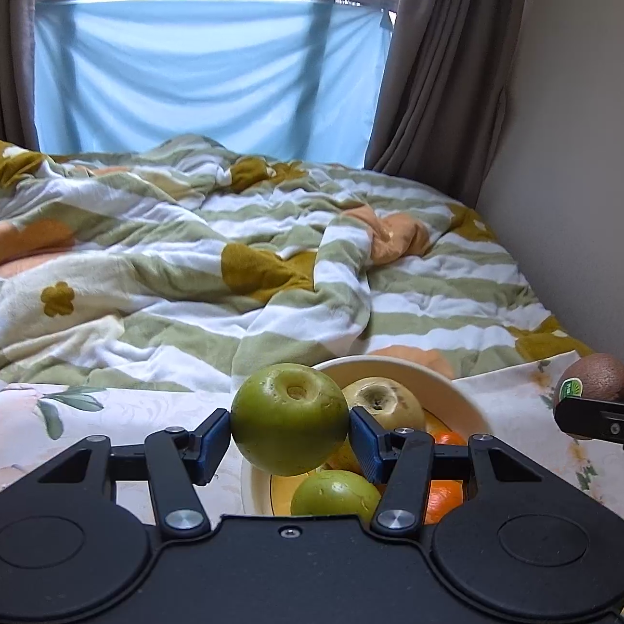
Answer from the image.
To reach the orange at 444,497, the floral cloth at 97,427 would have to move horizontally in the image, toward the right.
the depth move for the yellowish apple at 384,396 to reach the green apple at 290,418, relative to the camera, is closer
In image terms, the vertical direction the cream bowl at 459,388 must move to reach the orange at 444,497 is down.
In terms of distance from the viewer, the green apple at 290,418 is, compared with the cream bowl at 459,388, closer.
versus the floral cloth at 97,427, the green apple at 290,418 in camera depth: closer
Horizontal move in the image needed to bring the green apple at 290,418 to the orange at 444,497: right.
Moving the cream bowl at 459,388 over to the floral cloth at 97,427 requires a horizontal shift in the frame to the left.
The answer for where the yellowish apple at 384,396 is vertically in the image relative to the orange at 444,497 is up.
